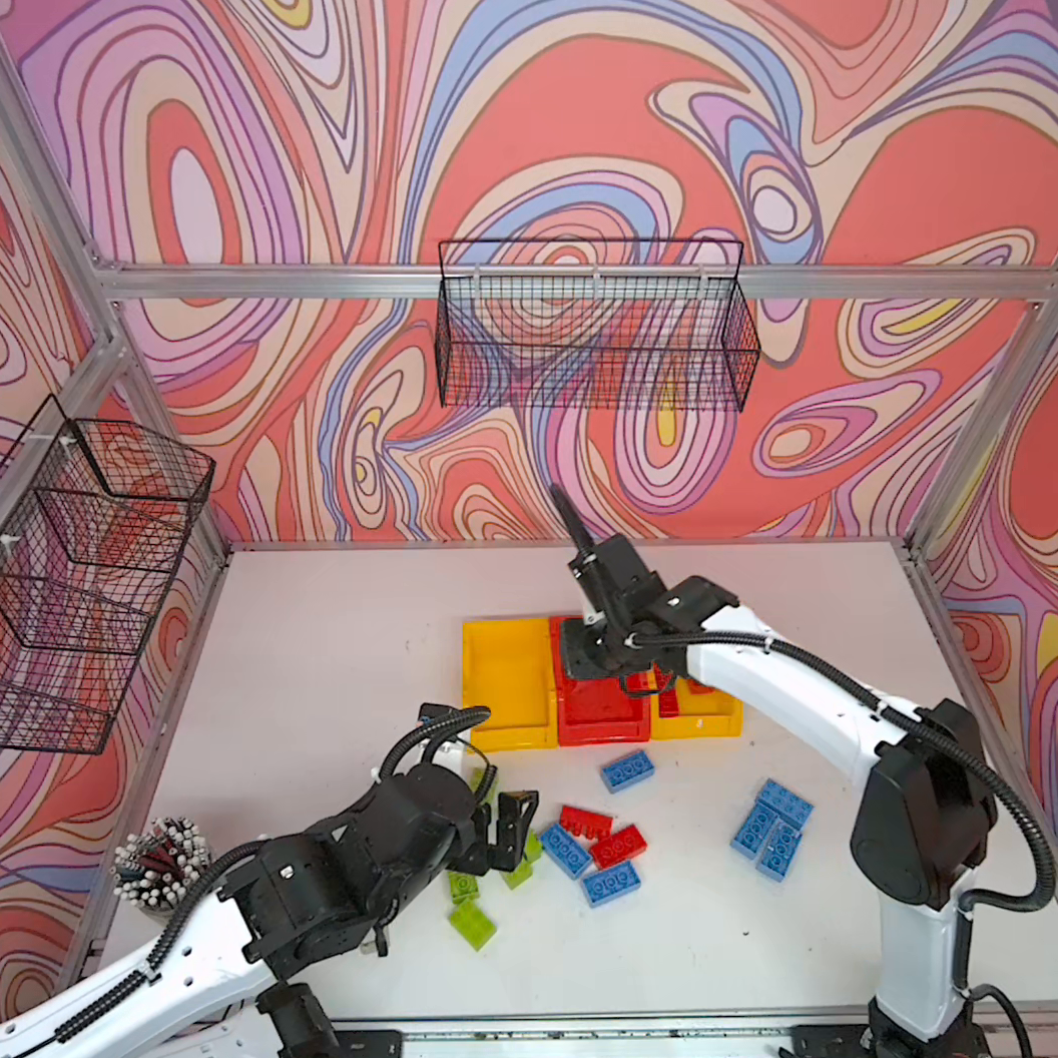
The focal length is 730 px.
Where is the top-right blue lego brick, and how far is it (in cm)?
(777, 802), 92.6 cm
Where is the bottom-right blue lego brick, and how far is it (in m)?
(777, 855), 0.883 m
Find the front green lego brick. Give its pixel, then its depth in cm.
(478, 929), 82.6 cm
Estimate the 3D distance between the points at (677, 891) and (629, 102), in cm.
89.6
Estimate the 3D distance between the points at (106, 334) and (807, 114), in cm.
89.5
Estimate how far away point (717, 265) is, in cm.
94.0
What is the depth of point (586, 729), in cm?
96.3
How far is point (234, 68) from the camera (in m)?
0.783
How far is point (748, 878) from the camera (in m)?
0.880
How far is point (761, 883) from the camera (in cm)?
87.9
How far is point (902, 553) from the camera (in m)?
1.272
